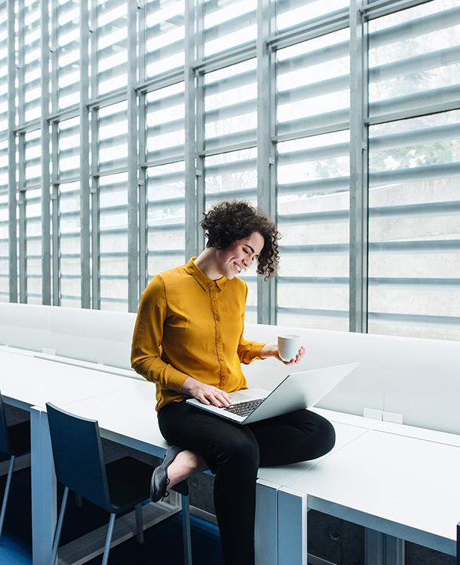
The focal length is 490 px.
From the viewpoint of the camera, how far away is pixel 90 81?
5265 millimetres

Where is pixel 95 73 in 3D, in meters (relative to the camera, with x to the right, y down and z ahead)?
(-1.44, -2.24, 5.23)

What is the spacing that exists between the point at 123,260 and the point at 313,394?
12.0 feet

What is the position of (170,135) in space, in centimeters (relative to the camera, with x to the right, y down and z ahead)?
(-56, -139, 459)

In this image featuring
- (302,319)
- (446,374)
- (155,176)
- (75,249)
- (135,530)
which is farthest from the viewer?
(75,249)

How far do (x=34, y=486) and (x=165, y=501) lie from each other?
944 mm

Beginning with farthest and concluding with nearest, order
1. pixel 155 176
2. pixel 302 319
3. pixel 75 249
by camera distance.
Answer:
pixel 75 249
pixel 155 176
pixel 302 319

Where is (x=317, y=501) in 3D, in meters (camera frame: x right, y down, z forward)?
(0.26, 0.65, 1.44)

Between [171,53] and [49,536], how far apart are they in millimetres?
4033

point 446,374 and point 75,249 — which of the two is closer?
point 446,374

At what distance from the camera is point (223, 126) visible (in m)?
4.14

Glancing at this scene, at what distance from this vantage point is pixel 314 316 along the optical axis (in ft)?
11.8

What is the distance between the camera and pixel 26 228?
247 inches

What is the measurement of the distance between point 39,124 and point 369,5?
4288 mm

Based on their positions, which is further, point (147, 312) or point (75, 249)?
point (75, 249)

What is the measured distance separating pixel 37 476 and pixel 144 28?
4.19 m

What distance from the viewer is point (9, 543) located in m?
2.45

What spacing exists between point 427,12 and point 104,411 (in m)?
3.03

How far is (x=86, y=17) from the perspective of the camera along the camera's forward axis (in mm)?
5208

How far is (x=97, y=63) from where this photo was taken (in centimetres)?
522

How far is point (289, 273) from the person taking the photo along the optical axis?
12.2ft

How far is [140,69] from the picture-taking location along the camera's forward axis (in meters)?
4.73

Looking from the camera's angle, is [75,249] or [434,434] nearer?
[434,434]
